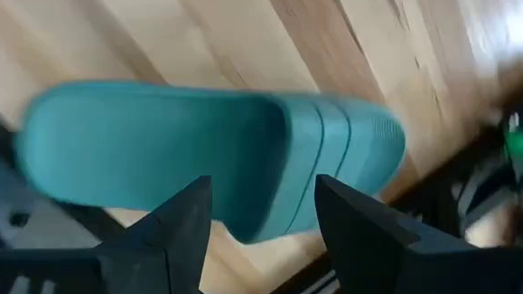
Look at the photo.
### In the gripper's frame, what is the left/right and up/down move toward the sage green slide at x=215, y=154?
Move 2.5 cm to the left and 2.8 cm down.

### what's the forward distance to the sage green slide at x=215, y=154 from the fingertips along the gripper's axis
9.2 cm forward.

